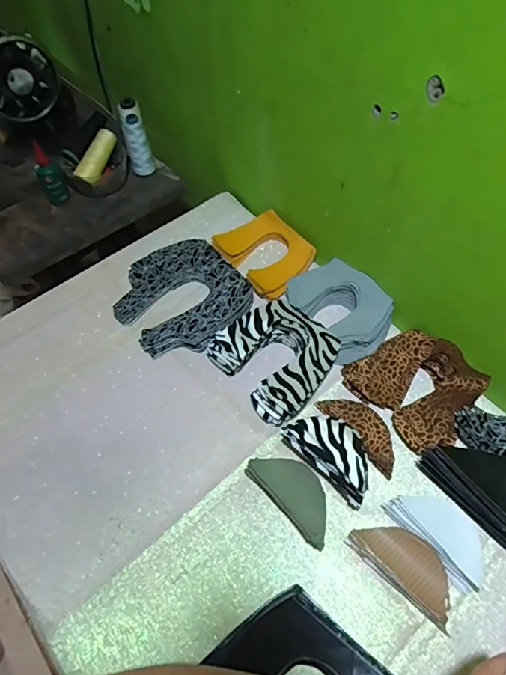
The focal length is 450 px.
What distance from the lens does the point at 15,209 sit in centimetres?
85.5

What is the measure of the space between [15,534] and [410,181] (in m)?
0.622

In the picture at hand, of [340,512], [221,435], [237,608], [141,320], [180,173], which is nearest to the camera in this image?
[237,608]

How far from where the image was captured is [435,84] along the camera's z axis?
0.427 metres

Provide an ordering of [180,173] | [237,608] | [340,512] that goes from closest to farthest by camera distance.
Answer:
[237,608] < [340,512] < [180,173]

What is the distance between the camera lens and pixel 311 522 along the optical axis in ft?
1.650

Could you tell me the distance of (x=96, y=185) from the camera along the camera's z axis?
83.2 centimetres

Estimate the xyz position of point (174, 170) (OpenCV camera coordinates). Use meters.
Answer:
(-0.163, -0.346, 0.933)

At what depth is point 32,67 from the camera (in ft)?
2.421

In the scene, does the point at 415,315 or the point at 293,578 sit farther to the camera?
the point at 415,315

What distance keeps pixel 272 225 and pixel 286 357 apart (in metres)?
0.248

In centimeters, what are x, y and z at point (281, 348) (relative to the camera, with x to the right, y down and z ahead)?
(4.3, 1.6, 67.4)

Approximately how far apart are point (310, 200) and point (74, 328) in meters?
0.413

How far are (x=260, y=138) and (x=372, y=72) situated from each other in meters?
0.254

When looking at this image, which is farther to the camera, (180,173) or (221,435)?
(180,173)

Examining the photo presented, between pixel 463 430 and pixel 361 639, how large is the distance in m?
0.270

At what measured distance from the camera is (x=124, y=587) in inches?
19.95

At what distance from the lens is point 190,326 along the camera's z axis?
666mm

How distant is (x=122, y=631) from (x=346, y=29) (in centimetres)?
67.5

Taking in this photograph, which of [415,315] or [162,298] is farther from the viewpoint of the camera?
[162,298]

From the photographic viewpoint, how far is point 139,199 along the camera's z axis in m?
0.877

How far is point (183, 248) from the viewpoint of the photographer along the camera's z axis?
73.7 cm

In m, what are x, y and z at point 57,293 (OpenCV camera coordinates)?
(-0.318, -0.071, 0.732)
